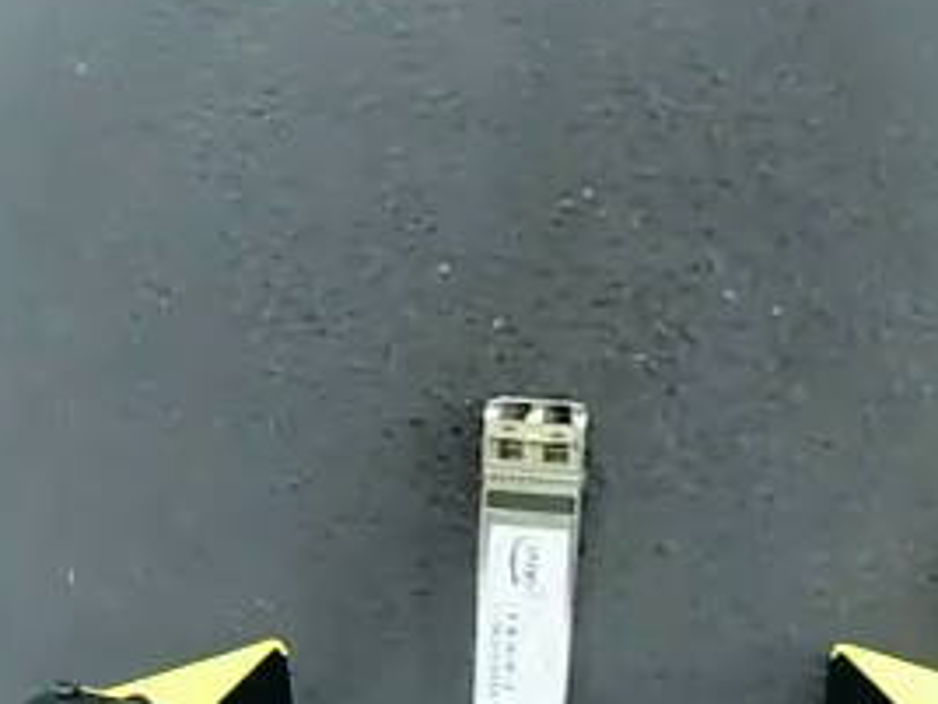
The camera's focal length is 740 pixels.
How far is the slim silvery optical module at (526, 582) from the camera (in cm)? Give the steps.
Actual size ≈ 1.4 cm
Opposite edges: (477, 579), (571, 585)
Size in pixels = √((571 − 477)² + (585 − 579)²) = 94 px
Depth = focal length × actual size ÷ size in pixels = 740 × 1.4 ÷ 94 = 11.0 cm
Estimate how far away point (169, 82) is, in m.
0.112
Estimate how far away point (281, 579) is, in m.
0.111
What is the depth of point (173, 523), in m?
0.112
